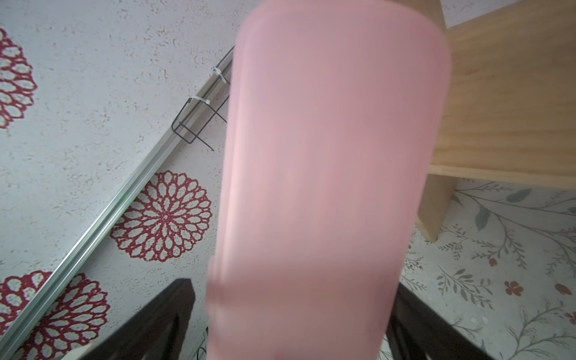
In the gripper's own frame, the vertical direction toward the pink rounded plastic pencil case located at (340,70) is up.
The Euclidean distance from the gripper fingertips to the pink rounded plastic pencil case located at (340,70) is 9.0 cm.
